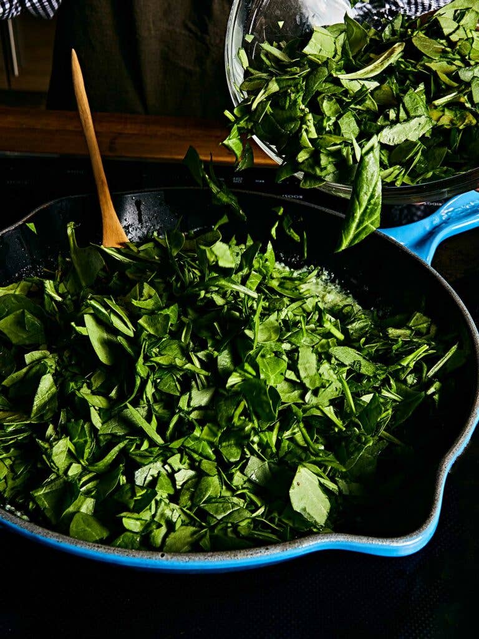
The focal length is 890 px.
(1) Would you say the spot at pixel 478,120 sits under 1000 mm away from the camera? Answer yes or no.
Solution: Yes
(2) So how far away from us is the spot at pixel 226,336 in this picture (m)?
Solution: 0.731 m, roughly.
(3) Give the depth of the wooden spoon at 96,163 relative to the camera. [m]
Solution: About 0.896 m.
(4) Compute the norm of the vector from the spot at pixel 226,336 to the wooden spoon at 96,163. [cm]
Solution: Just about 27.2 cm.
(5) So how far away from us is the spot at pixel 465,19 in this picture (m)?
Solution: 0.807 m, roughly.
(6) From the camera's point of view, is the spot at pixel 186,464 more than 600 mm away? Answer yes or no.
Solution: Yes
